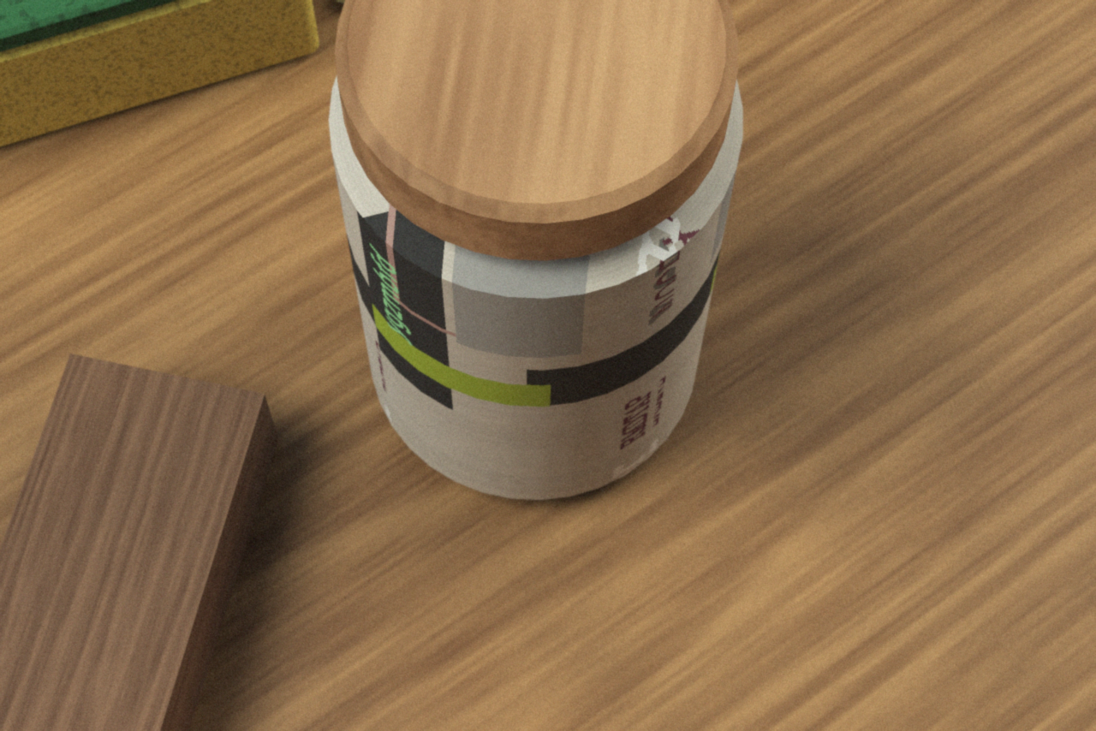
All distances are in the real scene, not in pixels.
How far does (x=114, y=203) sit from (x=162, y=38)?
35 millimetres

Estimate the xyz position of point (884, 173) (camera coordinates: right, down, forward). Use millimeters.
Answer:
(70, -40, 388)

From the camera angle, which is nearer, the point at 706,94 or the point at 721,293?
the point at 706,94

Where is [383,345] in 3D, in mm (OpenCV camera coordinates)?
(-28, -3, 321)

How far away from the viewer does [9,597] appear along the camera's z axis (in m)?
0.326

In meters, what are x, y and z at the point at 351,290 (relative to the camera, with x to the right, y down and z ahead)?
(-0.039, -0.015, 0.375)

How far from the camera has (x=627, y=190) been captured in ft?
0.853

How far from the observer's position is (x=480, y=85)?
0.266 metres

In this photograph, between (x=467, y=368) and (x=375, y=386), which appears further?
(x=375, y=386)

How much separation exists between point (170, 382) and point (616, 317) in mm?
99

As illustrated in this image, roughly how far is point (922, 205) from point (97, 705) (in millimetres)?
191

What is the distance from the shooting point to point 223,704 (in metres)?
0.340

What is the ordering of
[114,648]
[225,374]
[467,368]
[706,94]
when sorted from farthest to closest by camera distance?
1. [225,374]
2. [114,648]
3. [467,368]
4. [706,94]

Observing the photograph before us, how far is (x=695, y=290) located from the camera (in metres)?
0.302

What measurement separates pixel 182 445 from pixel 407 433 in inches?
1.62

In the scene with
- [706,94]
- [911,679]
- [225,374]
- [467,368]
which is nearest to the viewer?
[706,94]

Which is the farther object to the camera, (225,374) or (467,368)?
(225,374)

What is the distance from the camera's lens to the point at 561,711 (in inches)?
13.37

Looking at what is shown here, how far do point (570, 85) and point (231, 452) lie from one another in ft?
0.355

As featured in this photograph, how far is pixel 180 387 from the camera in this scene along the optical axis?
1.124 ft

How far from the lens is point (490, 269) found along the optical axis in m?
0.274

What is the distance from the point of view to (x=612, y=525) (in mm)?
355

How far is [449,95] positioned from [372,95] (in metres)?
0.011
